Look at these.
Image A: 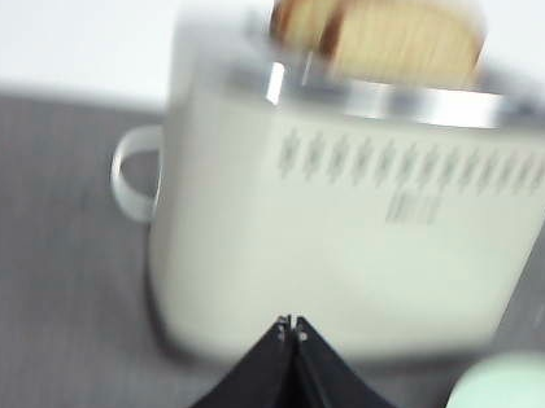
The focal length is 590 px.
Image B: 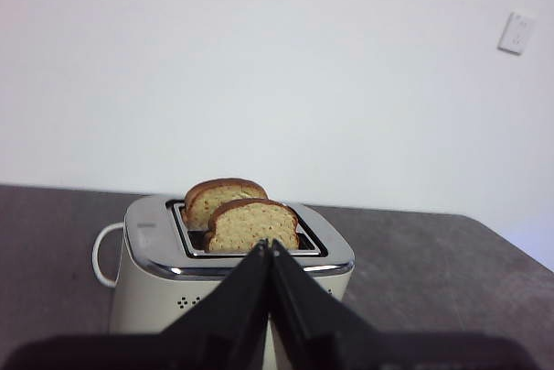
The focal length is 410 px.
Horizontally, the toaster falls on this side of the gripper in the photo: left
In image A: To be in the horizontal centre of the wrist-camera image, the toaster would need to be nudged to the left.
